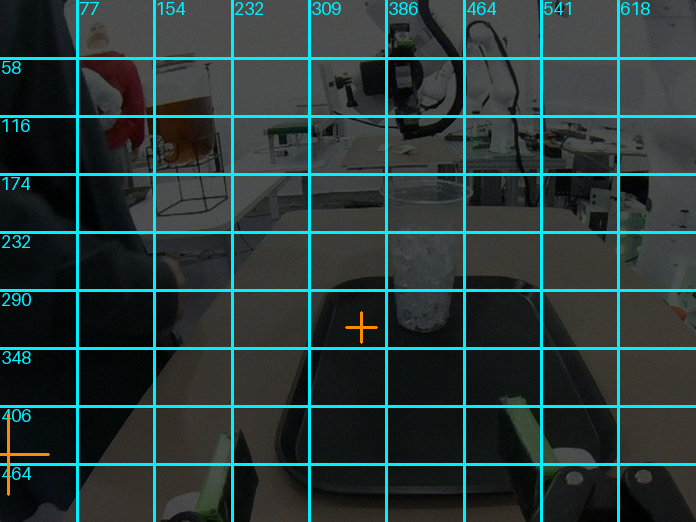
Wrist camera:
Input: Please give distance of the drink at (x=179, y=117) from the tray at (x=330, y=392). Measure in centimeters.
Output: 80.4
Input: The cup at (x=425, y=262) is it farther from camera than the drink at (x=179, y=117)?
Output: nope
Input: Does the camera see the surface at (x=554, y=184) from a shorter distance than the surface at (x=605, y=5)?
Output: yep
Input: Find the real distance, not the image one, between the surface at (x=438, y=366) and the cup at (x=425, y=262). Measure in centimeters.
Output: 10.1
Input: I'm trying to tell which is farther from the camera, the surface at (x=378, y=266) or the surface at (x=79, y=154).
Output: surface at (x=378, y=266)
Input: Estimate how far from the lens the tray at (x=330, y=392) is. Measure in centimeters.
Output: 40.5
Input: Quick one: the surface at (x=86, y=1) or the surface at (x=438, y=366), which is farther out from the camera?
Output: surface at (x=86, y=1)
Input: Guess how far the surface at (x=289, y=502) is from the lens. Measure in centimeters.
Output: 29.0
